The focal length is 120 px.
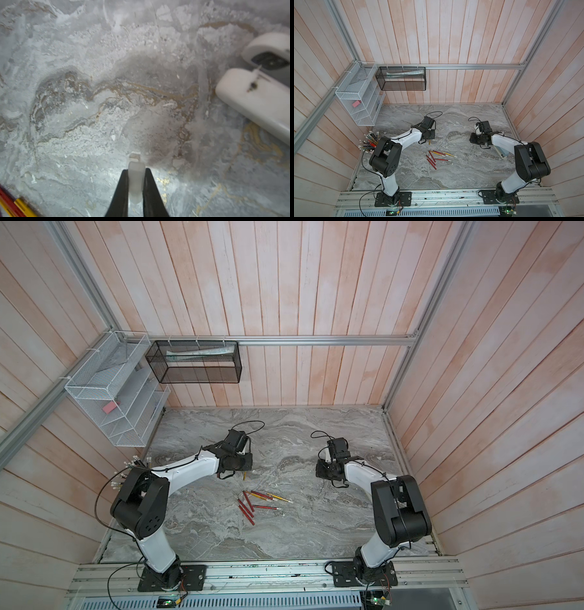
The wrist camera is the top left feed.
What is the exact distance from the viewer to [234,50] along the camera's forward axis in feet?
0.32

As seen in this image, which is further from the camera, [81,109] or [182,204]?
[81,109]

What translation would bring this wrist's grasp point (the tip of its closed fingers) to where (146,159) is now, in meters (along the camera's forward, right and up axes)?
(0.027, 0.007, 0.001)

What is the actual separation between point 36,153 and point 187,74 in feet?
0.75

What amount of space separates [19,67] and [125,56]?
0.592ft

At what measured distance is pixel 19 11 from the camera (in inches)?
6.59

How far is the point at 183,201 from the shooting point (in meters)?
0.12

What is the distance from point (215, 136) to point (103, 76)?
12.2 centimetres

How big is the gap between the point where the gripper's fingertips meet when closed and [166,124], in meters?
0.05

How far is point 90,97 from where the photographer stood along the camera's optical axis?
0.14 meters

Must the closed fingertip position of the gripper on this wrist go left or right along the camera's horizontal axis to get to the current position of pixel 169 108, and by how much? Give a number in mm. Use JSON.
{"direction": "right", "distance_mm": 28}

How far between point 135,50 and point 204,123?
3.55 inches

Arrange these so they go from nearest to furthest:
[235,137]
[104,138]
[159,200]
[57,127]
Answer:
[159,200], [235,137], [104,138], [57,127]

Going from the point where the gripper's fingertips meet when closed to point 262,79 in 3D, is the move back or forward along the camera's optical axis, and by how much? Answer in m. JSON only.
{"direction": "back", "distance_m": 0.024}

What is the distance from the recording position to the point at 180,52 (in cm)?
11.0

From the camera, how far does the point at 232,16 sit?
0.10m

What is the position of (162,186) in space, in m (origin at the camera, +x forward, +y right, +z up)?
(0.120, 0.016, -0.071)

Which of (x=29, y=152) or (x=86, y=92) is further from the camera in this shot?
(x=29, y=152)

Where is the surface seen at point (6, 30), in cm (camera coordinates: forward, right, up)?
(17.8, -22.3, 11.7)

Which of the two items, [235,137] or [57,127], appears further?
[57,127]

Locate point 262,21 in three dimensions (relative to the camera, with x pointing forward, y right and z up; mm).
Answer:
(93, 85, 59)

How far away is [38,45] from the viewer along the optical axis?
0.16m

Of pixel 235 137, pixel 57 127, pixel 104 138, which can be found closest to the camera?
pixel 235 137

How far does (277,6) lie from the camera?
91 millimetres

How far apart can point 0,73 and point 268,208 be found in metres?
0.37

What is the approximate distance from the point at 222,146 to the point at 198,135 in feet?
0.06

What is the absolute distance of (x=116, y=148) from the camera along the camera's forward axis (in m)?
0.13
